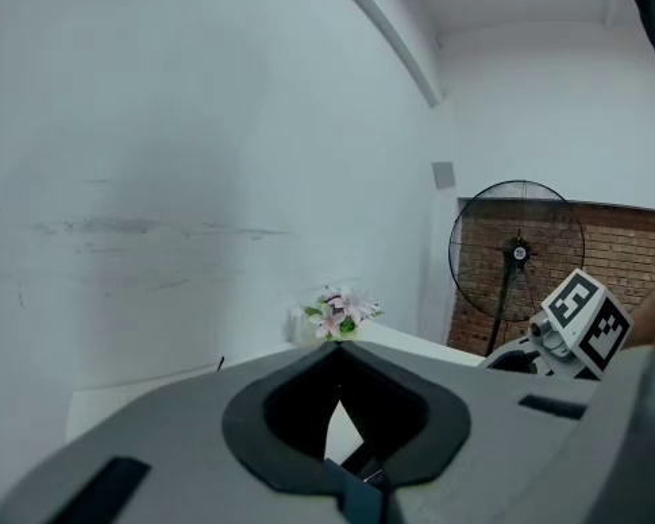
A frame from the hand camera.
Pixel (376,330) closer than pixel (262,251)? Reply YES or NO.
NO
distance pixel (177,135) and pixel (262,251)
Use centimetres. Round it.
~29 cm
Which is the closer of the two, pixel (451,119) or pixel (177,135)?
pixel (177,135)
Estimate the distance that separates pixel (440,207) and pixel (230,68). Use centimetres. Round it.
Estimated: 150 cm.
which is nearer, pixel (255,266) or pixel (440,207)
I'd say pixel (255,266).
